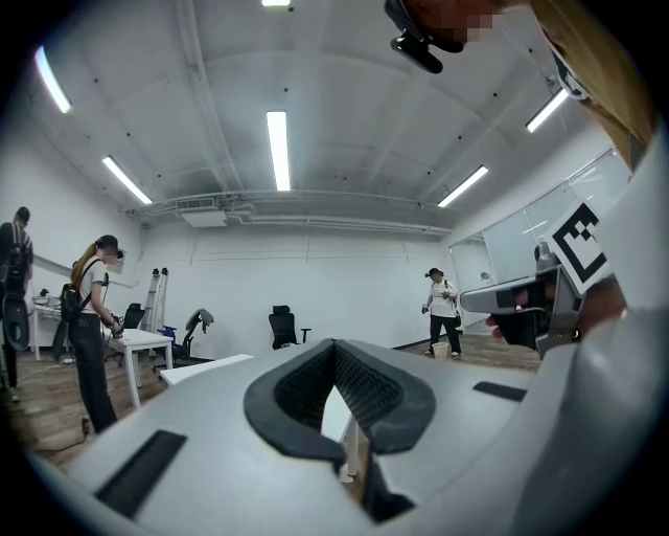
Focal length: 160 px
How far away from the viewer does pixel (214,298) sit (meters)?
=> 2.54 m
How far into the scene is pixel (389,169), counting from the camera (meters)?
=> 2.85 m
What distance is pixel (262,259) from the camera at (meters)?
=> 2.96 m
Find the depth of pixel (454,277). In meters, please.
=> 3.66 m
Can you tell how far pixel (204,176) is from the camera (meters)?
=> 2.12 m
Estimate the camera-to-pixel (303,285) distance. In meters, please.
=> 3.00 m
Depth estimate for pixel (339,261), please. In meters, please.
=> 3.27 m
